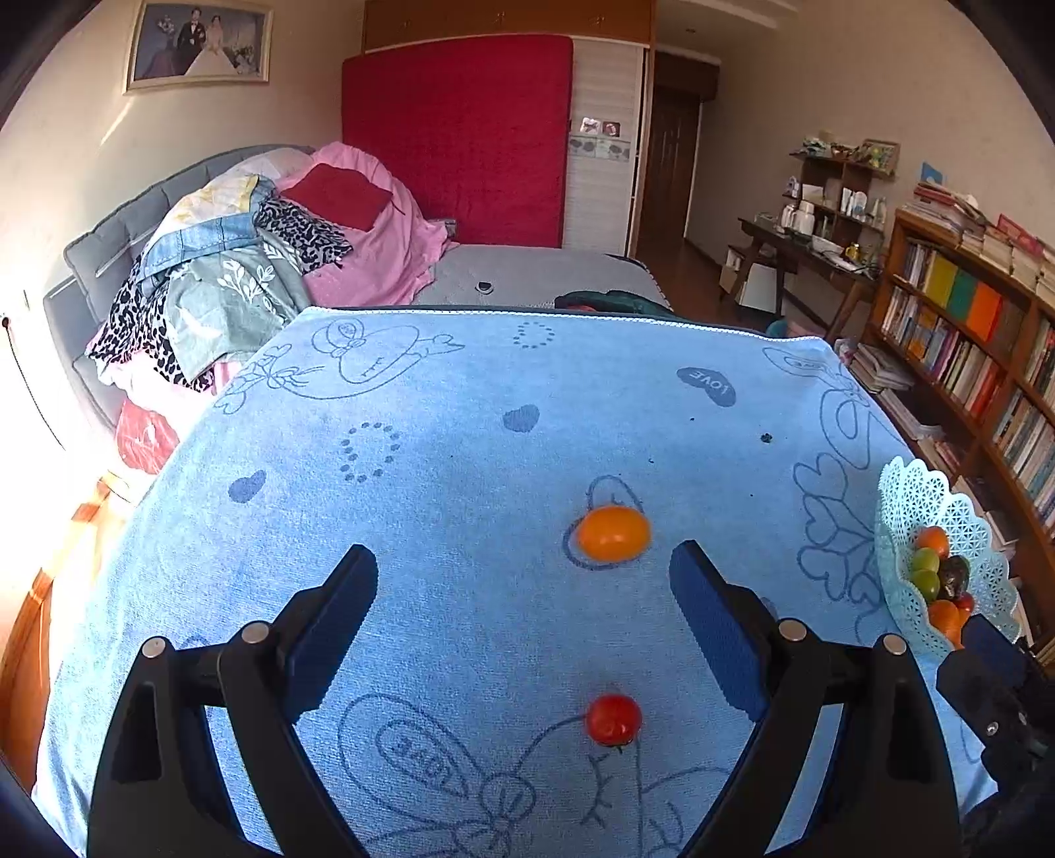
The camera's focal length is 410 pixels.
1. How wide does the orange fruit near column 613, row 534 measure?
4.6 centimetres
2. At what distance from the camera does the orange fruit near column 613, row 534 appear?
23.0 centimetres
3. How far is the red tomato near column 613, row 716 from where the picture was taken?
15.4 centimetres
